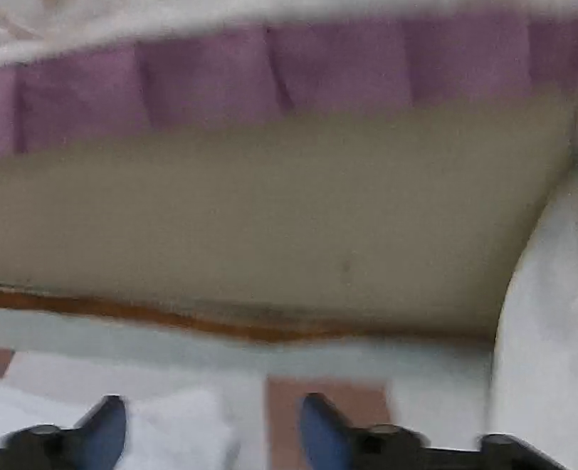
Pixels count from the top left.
Relative to the camera, point (56, 181) sits at a depth of 10.3 inches.
Of point (487, 15) and point (293, 359), the lower depth value goes to point (487, 15).
Between point (511, 263) and point (214, 90), the one more in the foreground is point (214, 90).
The distance from the camera to point (269, 301) is 12.5 inches.
